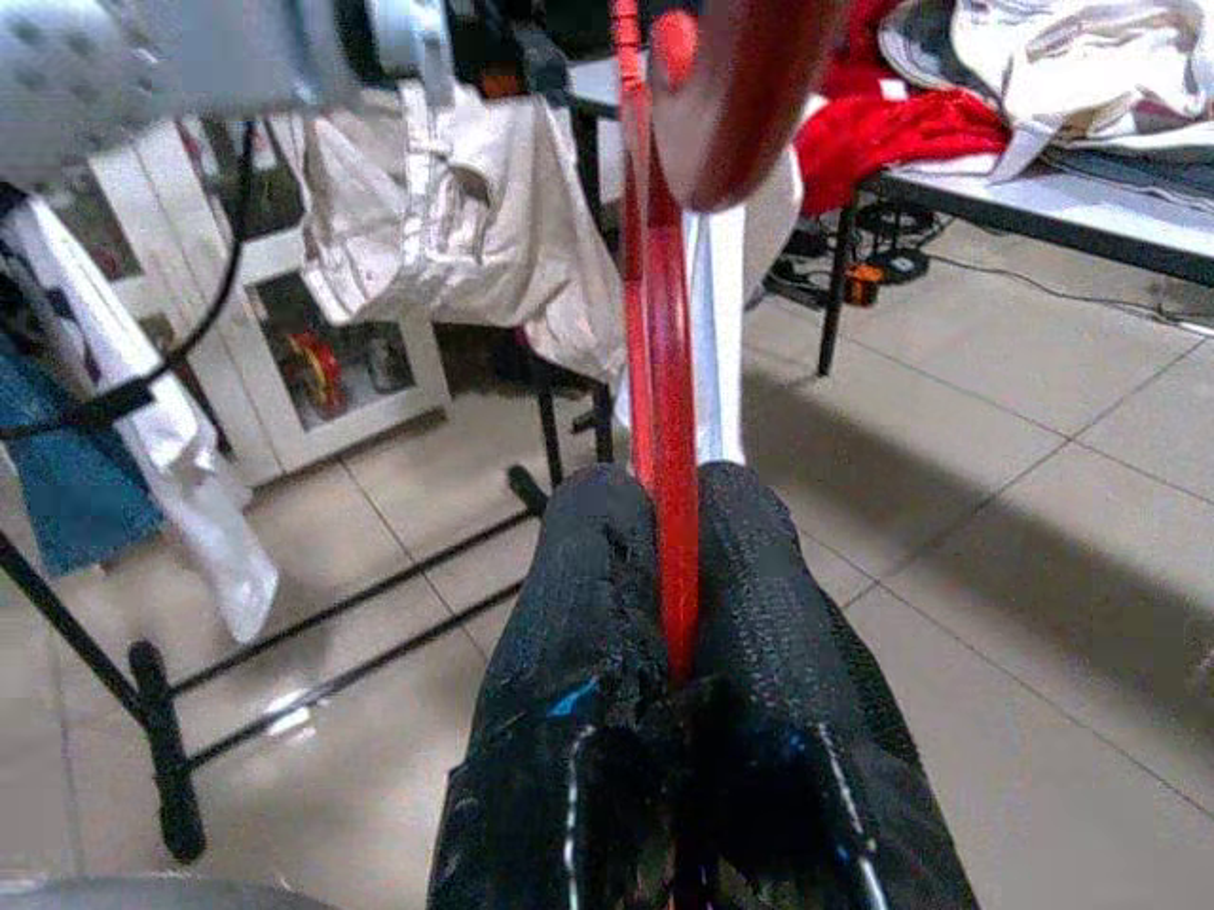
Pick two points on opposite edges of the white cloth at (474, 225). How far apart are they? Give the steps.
Actual span ≈ 34.8 cm
Edges: (311, 204), (602, 243)
Apparent span = sqrt((602 - 311)^2 + (243 - 204)^2) = 294 px
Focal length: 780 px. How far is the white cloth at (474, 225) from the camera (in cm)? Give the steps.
Distance = focal length * actual span / apparent span = 780 * 34.8 / 294 = 92.3 cm
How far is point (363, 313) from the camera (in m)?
0.940
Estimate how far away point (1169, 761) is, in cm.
94.2
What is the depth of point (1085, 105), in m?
0.549
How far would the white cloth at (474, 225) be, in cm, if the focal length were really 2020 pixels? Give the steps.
Distance = focal length * actual span / apparent span = 2020 * 34.8 / 294 = 239.1 cm
